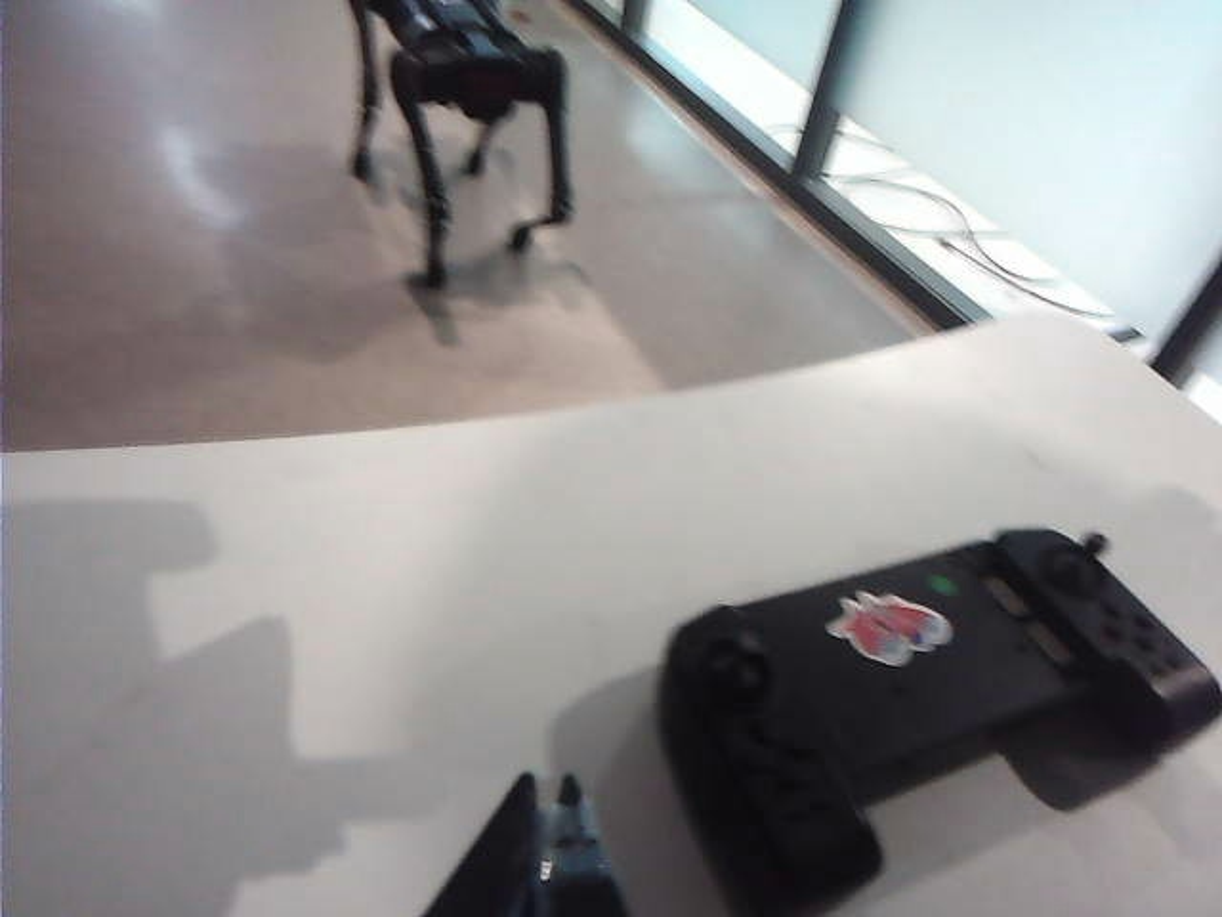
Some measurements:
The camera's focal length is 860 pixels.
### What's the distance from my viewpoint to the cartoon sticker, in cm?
36 cm

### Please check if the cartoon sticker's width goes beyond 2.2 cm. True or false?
true

